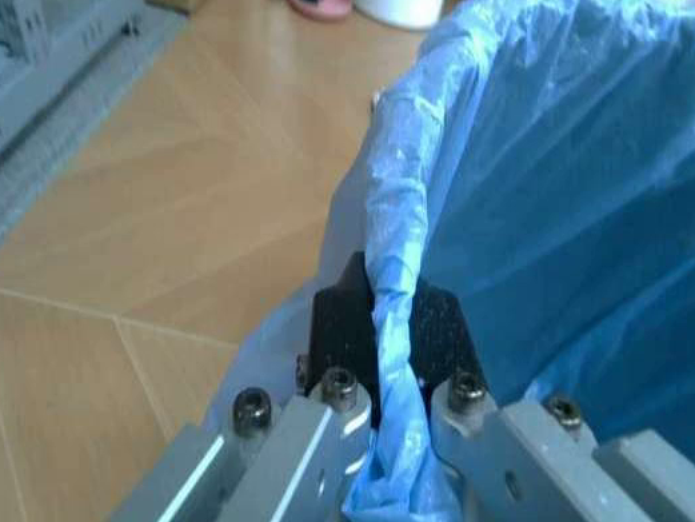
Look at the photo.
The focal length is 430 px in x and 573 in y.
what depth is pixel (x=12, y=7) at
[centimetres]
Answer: 69.6 cm.
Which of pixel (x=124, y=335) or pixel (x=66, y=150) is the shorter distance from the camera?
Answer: Pixel (x=124, y=335).
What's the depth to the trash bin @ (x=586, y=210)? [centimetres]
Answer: 18.3 cm.
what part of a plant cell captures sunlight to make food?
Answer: the chloroplast
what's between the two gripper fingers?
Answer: the twisted rim of a thin plastic bag is between the gripper fingers.
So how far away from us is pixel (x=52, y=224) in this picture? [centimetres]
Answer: 64.6 cm.
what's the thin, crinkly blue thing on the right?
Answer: a plastic bag
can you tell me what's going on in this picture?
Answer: a robot gripper is holding the edge of a blue plastic bag above a tan floor.
